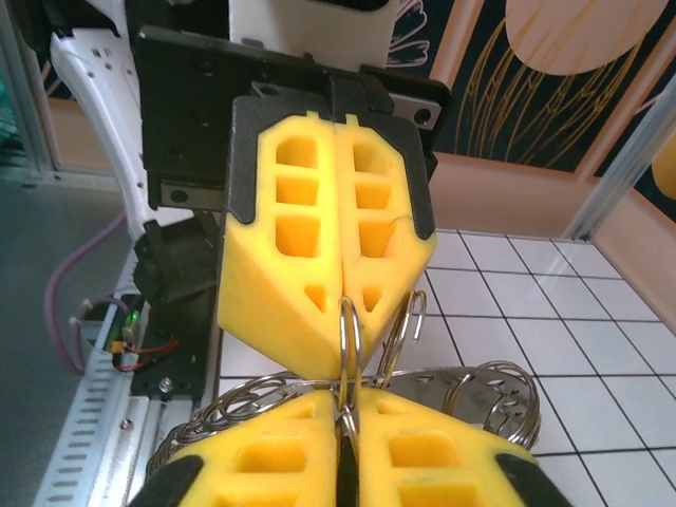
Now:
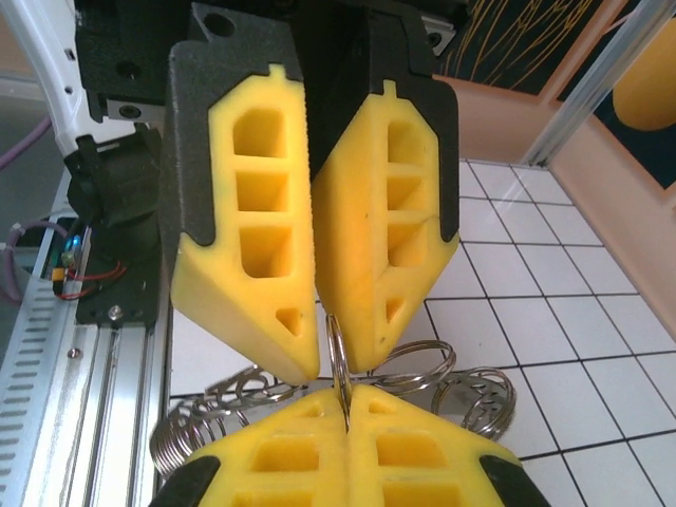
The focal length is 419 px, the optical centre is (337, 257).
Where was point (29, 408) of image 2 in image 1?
[80, 478]
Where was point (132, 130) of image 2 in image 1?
[191, 215]
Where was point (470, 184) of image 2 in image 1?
[511, 259]
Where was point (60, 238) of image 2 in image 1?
[122, 313]
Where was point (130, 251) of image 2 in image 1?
[183, 326]
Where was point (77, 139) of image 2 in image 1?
[145, 224]
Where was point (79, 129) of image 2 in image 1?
[147, 216]
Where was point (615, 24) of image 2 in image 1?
[645, 105]
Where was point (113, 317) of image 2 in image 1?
[164, 389]
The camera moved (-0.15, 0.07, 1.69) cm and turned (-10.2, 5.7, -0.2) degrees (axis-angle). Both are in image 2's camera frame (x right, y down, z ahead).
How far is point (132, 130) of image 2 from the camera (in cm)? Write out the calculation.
Same point in image 1: (191, 215)
Lens distortion: small
Without the rotation = (191, 215) rotated by (10.2, -5.7, 0.2) degrees = (136, 133)
Parallax in x = 136 - 132 = 4 px, too small to triangulate
Estimated depth ~ 35.8 cm
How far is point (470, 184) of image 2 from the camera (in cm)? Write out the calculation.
Same point in image 1: (511, 259)
Lens distortion: small
Without the rotation = (511, 259) rotated by (10.2, -5.7, 0.2) degrees = (466, 185)
Parallax in x = 466 - 470 = -4 px, too small to triangulate
Estimated depth ~ 73.2 cm
